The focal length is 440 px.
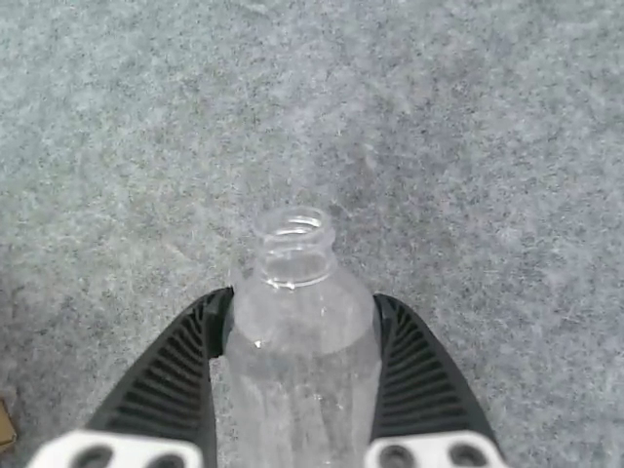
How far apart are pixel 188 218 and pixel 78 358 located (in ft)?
0.27

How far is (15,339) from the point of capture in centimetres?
21.0

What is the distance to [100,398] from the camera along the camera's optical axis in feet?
0.66

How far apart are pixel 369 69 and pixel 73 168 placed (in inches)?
6.27

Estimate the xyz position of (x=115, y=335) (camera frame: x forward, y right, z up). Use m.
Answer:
(0.204, -0.095, -0.047)

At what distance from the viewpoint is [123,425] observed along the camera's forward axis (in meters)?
0.08

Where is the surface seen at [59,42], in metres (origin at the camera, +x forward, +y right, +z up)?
(0.249, -0.148, 0.109)

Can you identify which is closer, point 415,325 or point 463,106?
point 415,325

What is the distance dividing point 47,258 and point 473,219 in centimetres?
20.5

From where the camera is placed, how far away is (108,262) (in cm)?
21.3

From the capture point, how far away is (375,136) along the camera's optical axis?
209 millimetres

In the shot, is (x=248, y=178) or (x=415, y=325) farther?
(x=248, y=178)

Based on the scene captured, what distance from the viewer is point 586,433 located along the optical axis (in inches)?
6.70

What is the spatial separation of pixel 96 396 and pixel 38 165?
12.3 cm

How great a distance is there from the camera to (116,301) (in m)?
0.21

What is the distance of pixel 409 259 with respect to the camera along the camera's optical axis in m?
0.19

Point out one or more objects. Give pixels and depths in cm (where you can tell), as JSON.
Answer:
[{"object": "clear bottle", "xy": [298, 259]}, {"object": "grey carpet", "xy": [487, 118], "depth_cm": 20.5}]

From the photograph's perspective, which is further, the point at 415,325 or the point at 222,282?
the point at 222,282
